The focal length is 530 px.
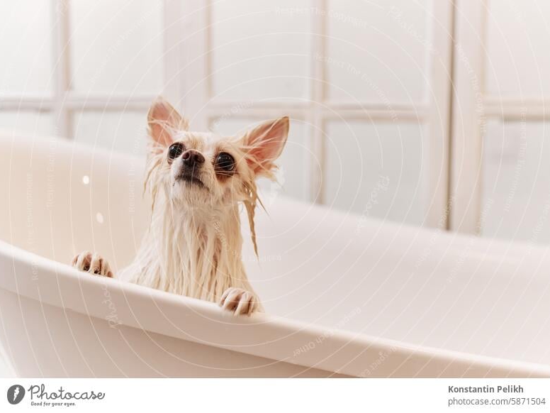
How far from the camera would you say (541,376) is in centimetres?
48

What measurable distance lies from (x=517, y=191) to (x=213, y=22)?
0.61 metres

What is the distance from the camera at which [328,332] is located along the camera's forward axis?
49cm

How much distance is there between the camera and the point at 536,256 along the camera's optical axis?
0.88 meters

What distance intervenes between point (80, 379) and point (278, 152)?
347 mm

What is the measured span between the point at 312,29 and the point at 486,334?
0.60 m

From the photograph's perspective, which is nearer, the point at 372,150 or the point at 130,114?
the point at 130,114

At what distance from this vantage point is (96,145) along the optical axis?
1.00 metres

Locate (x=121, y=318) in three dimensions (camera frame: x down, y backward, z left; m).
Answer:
(0.11, -0.54, 0.16)

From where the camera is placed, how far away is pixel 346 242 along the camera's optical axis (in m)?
0.93

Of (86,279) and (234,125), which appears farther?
(234,125)

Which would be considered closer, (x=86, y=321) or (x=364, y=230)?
(x=86, y=321)

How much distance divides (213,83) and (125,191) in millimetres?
220

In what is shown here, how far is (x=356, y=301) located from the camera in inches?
37.0

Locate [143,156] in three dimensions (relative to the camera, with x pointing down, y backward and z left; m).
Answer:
(-0.07, -0.70, 0.17)

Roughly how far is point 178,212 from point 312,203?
1.14ft

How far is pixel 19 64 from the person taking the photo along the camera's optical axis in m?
0.95

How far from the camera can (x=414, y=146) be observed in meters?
0.96

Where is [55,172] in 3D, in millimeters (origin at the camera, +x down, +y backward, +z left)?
(-59, -935, 386)

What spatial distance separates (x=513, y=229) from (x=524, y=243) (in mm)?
37

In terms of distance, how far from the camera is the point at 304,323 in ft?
1.66

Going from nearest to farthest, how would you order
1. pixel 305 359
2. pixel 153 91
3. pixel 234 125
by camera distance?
pixel 305 359 → pixel 234 125 → pixel 153 91

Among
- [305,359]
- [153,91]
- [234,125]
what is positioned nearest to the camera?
[305,359]
